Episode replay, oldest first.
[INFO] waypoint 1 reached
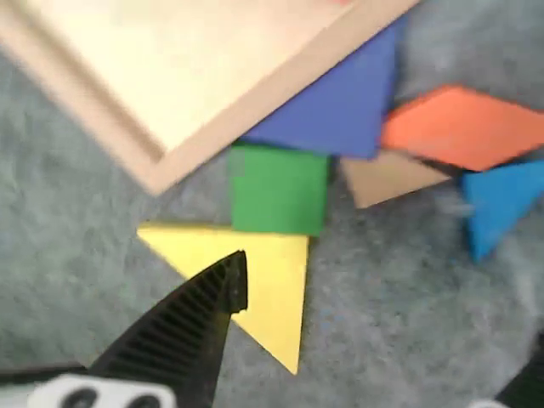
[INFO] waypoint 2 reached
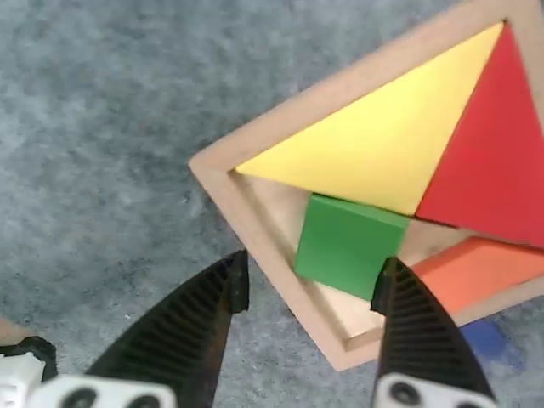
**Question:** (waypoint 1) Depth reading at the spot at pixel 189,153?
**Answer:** 140 millimetres

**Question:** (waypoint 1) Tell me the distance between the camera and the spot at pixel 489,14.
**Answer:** 133 millimetres

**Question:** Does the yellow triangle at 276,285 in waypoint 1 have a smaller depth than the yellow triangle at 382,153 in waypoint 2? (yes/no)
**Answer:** no

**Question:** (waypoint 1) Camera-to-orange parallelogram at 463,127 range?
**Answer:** 138 millimetres

